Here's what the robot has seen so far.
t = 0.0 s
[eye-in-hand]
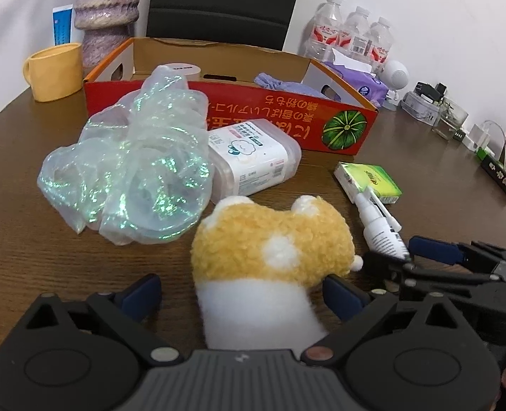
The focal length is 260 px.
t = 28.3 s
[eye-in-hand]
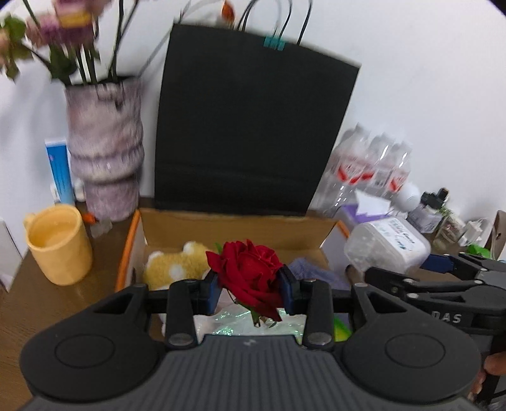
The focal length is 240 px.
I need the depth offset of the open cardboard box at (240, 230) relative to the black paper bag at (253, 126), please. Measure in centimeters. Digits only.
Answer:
6.3
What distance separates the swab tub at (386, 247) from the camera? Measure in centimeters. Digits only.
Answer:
17.3
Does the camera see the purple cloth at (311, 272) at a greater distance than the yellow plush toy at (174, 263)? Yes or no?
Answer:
yes
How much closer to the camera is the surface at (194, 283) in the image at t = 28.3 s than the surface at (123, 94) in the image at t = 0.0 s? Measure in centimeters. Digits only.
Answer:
11.0
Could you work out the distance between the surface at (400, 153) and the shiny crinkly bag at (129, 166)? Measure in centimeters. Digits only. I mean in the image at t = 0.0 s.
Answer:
42.0
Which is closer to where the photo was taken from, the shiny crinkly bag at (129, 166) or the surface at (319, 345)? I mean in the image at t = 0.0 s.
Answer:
surface at (319, 345)
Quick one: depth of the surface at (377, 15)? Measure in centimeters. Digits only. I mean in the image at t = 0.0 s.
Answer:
47.9
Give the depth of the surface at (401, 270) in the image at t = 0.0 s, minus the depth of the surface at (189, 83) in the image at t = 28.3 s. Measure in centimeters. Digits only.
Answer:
-10.1
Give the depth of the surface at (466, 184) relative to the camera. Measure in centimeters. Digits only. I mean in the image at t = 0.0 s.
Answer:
40.9
